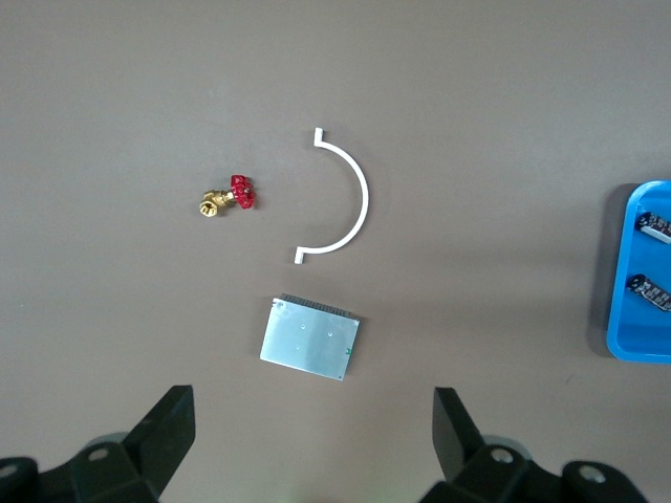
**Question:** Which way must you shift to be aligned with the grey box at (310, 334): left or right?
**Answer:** left

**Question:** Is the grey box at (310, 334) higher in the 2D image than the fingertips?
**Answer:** yes

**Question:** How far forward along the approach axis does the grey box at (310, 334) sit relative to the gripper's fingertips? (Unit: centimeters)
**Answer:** 43.2 cm

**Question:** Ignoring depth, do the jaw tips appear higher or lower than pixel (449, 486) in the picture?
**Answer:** higher

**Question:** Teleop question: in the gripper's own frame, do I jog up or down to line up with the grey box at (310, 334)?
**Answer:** down

